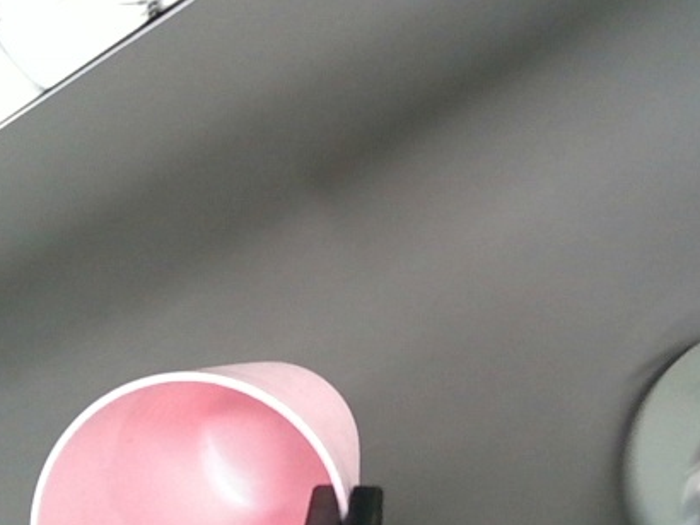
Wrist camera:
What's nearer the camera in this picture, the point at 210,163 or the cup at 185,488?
The cup at 185,488

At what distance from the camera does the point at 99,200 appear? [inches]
Approx. 23.2 in

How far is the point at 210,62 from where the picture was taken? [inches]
Approx. 22.8 in

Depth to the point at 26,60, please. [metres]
Approx. 0.597 m

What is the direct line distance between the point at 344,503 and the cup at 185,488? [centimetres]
Approx. 8.1 cm

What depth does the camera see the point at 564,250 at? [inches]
Approx. 22.1 in

